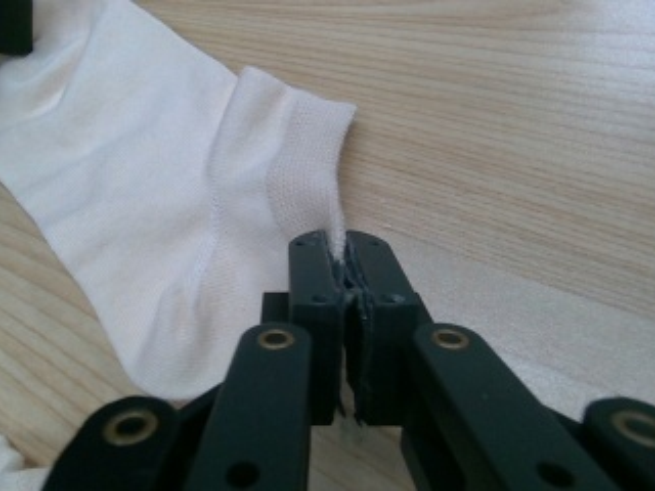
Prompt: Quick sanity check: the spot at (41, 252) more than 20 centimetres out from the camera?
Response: no

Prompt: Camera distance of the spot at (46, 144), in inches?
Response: I'd say 6.1 inches.

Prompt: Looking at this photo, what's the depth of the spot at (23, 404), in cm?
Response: It's 11.5 centimetres away.

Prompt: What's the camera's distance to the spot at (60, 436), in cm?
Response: 11.0 centimetres.

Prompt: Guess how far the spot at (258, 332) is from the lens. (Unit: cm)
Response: 7.2 centimetres from the camera.

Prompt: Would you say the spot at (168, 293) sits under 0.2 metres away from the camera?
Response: yes

